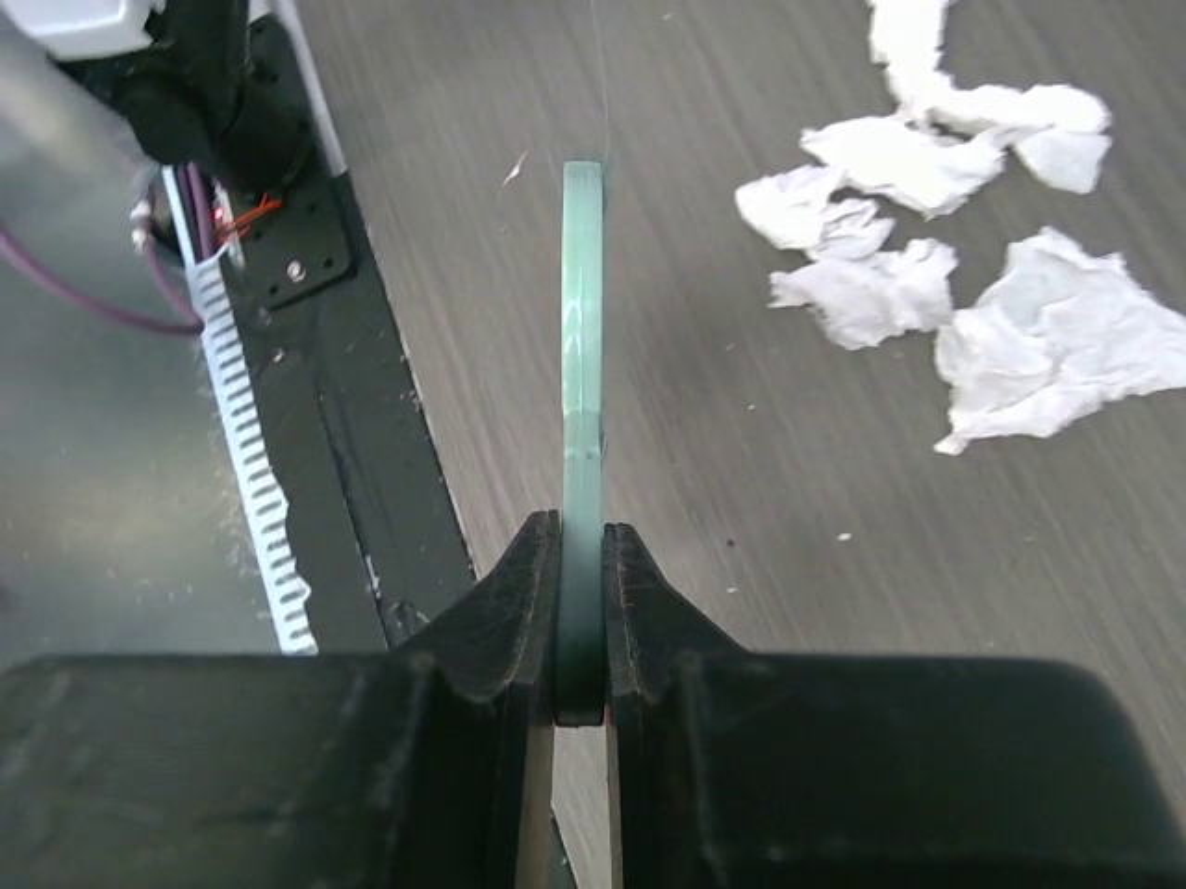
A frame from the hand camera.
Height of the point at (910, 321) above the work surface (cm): 1.6
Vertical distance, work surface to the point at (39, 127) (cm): 0.0
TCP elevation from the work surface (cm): 23.5
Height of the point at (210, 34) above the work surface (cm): 11.5
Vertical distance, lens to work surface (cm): 38.1
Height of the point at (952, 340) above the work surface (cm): 2.4
